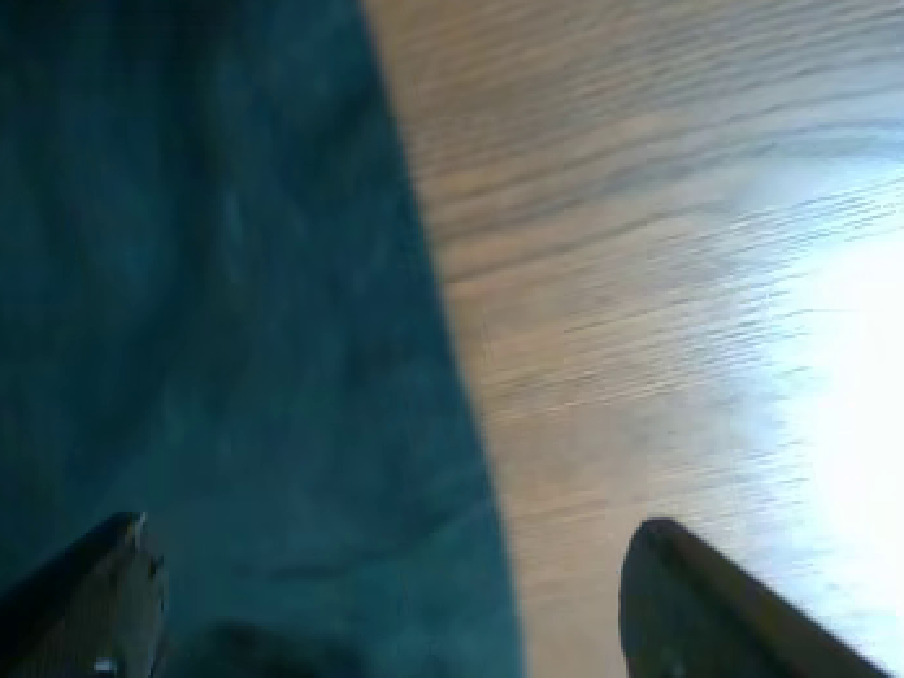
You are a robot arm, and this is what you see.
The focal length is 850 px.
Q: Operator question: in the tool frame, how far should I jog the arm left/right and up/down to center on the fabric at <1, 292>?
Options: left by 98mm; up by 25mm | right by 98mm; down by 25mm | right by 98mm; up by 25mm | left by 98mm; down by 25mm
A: left by 98mm; down by 25mm
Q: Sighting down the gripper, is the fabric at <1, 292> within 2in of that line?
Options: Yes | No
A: No
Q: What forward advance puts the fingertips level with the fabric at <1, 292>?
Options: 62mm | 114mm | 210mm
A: 114mm
